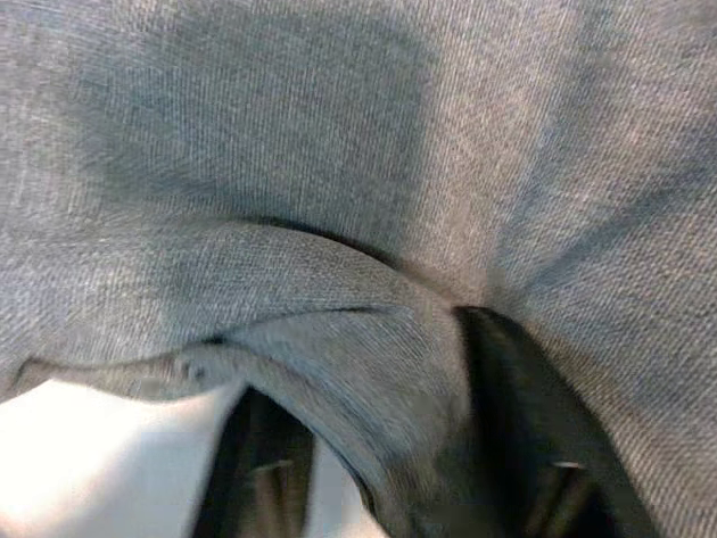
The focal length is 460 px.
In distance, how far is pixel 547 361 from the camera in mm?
80

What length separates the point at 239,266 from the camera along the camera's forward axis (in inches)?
2.90

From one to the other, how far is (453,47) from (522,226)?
0.04 m

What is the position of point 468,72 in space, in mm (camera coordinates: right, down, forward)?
(19, -34, 79)

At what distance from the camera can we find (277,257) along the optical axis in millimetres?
75

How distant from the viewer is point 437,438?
2.91 inches

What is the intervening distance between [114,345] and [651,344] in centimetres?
9.0

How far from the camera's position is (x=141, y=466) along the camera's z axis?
10.6cm

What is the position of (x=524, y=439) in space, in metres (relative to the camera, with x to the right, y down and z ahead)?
(0.025, 0.026, 0.069)

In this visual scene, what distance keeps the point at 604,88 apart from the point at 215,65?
0.211 ft

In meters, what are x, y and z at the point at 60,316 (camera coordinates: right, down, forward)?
(-0.047, 0.007, 0.072)

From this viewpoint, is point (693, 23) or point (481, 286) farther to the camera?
point (481, 286)

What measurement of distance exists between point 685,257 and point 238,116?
75 millimetres

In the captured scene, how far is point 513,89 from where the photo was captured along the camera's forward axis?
0.08 meters

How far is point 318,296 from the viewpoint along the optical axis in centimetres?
7.3

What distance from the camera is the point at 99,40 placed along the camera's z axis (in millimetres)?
68

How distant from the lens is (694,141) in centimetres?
7.1

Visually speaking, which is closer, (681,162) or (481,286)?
(681,162)

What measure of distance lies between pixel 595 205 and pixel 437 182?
28 mm

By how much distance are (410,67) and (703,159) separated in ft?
0.16
